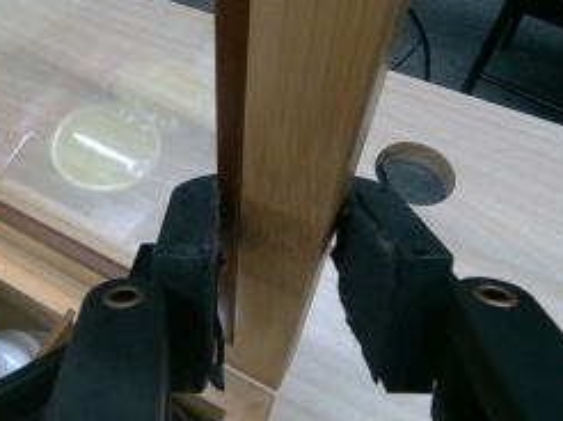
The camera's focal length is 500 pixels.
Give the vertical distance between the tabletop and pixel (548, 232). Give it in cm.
0.0 cm.
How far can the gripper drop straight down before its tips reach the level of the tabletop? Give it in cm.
15.9 cm.
